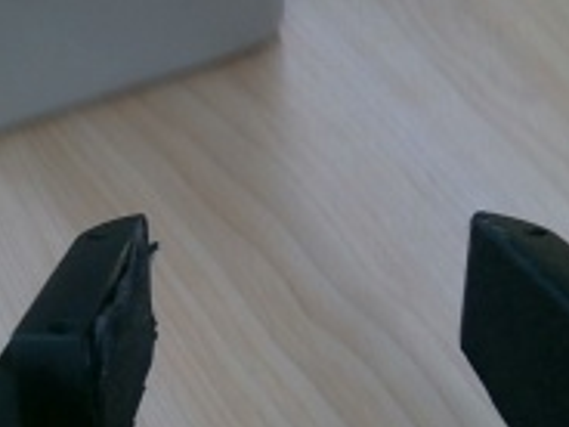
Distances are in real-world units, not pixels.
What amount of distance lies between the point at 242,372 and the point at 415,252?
0.256ft

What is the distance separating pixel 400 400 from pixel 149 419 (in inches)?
3.48

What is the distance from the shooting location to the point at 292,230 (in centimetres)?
25.7

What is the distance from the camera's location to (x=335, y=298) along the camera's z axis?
0.25m

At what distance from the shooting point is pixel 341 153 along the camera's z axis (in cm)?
26.8

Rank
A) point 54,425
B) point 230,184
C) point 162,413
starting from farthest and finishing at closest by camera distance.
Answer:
point 230,184, point 162,413, point 54,425

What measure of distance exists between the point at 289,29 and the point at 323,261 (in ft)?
0.34

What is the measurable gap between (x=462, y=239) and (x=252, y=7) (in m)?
0.12

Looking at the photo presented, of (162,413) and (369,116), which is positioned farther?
(369,116)

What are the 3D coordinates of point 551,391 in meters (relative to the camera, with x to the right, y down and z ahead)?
(0.030, 0.020, 0.078)

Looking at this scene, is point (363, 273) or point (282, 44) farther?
point (282, 44)

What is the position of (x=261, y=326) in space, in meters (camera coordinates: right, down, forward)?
(-0.009, 0.041, 0.246)

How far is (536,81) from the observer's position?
277 millimetres

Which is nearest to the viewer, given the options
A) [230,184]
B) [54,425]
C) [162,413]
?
[54,425]

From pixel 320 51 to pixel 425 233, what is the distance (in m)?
0.09

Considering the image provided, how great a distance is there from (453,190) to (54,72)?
6.14 inches

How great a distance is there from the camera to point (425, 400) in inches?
9.34

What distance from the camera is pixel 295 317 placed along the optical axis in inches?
9.72

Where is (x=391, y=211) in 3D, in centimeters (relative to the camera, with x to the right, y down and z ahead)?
(4.0, -0.1, 26.0)

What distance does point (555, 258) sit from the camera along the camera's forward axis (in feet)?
0.28

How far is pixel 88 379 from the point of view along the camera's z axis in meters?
0.07

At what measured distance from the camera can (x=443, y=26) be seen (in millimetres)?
286
